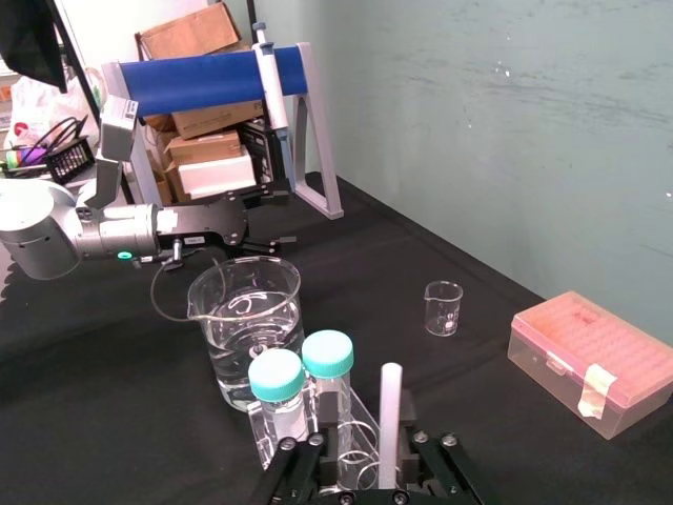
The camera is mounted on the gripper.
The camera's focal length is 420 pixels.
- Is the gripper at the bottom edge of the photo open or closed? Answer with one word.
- Closed
- What's the as-the-crow-flies distance from the blue pipette stand located at (216, 83) to the spot at pixel (348, 380) (cm)? Answer in a sentence.
- They're about 49.5 cm apart.
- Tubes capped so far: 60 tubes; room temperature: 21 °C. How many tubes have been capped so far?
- 60 tubes have been capped so far.
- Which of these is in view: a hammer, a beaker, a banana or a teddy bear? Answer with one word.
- Beaker
- How much distance lies between the spot at pixel (477, 403) and the spot at pixel (33, 424), point to point (cm)? Answer in a sentence.
- I get 41.8 cm.
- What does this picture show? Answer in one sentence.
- A robot gripper works at a black-covered table with lab glassware, capped tubes in a clear rack, a pink-lidded box and another robot arm nearby.
